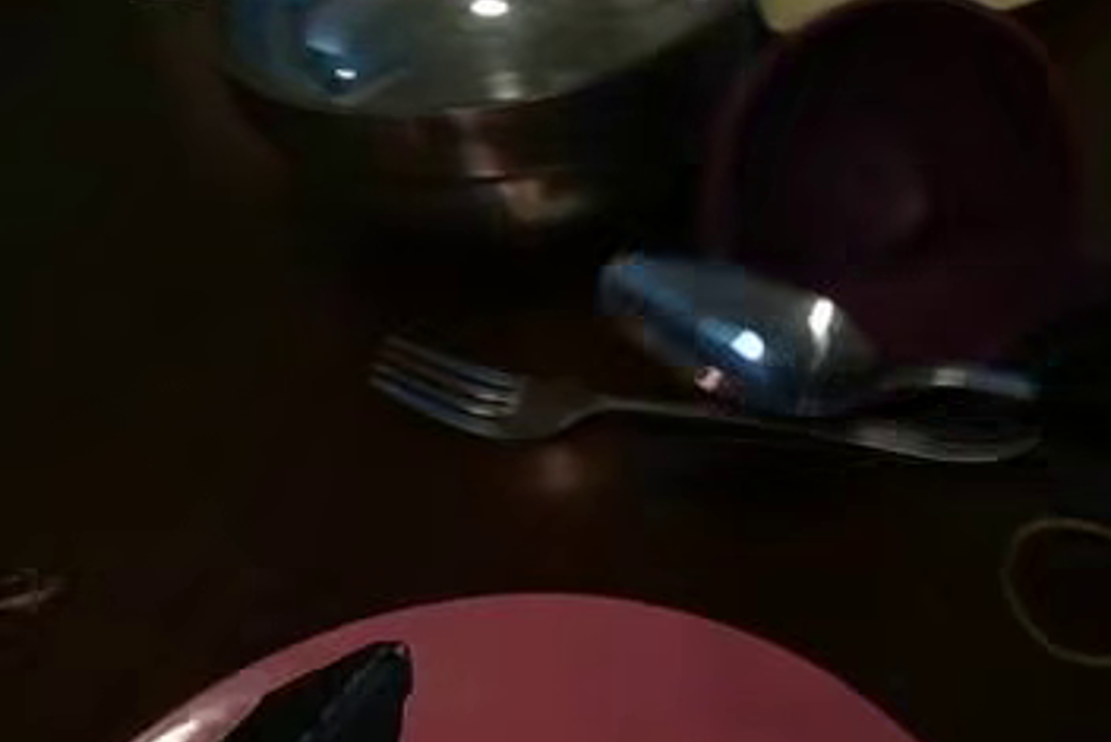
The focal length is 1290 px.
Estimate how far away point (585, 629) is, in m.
0.274
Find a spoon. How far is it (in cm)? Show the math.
Location: (774, 345)
Edge pixels: (792, 415), (830, 301)
Apparent size = sqrt((830 - 792)**2 + (415 - 301)**2) = 120 px
Actual size ~ 2.6 cm
Depth = focal length * actual size / apparent size = 1290 * 2.6 / 120 = 27.9 cm
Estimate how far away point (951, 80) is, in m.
0.328
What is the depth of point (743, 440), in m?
0.329
